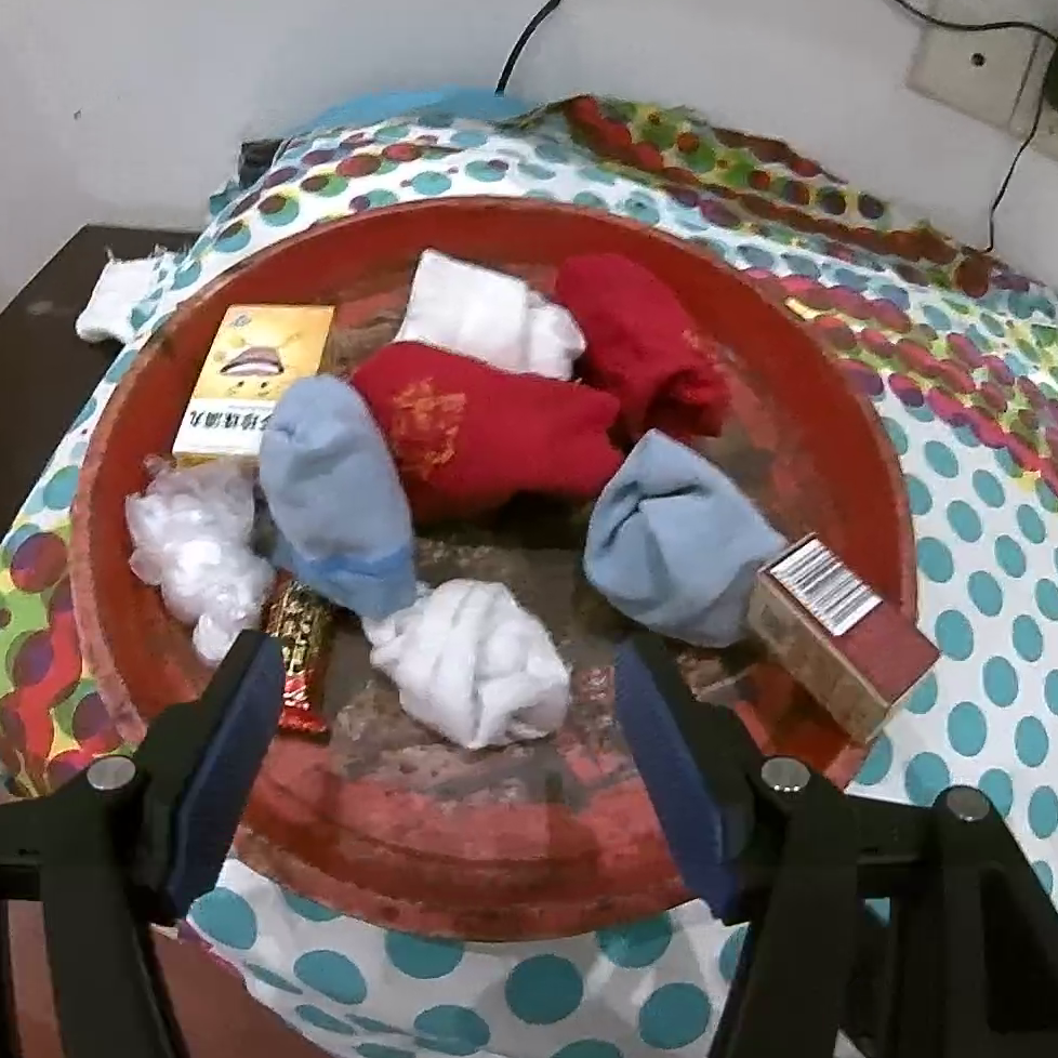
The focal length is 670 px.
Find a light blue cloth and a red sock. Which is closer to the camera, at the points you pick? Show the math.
Light blue cloth: pixel (677, 547), depth ≈ 18.7 cm
Red sock: pixel (479, 435), depth ≈ 22.0 cm
Depths: 18.7 < 22.0
Closer to the camera: light blue cloth
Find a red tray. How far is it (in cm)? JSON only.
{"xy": [407, 831], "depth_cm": 18.9}
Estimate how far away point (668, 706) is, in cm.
9.3
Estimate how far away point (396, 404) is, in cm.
22.3
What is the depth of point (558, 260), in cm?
34.2
